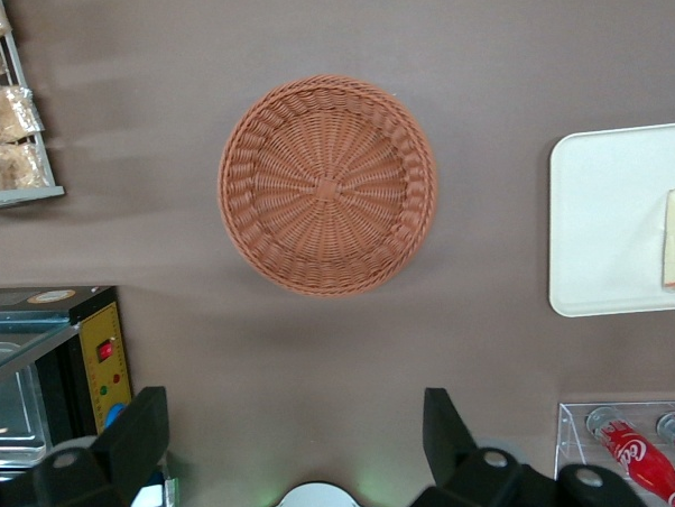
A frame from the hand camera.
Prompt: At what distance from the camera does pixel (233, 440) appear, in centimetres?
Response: approximately 73.2 centimeters

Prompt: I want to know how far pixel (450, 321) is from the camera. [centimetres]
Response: approximately 66.8 centimeters

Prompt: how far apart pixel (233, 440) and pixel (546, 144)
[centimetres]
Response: approximately 67.3 centimeters

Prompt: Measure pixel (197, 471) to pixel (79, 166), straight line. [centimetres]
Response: approximately 54.1 centimeters

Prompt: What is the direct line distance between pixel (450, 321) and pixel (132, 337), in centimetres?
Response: approximately 50.7 centimeters

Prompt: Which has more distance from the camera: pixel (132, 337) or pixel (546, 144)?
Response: pixel (132, 337)

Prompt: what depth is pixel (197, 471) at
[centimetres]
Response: approximately 74.9 centimeters

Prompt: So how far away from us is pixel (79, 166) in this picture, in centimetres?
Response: approximately 64.4 centimeters

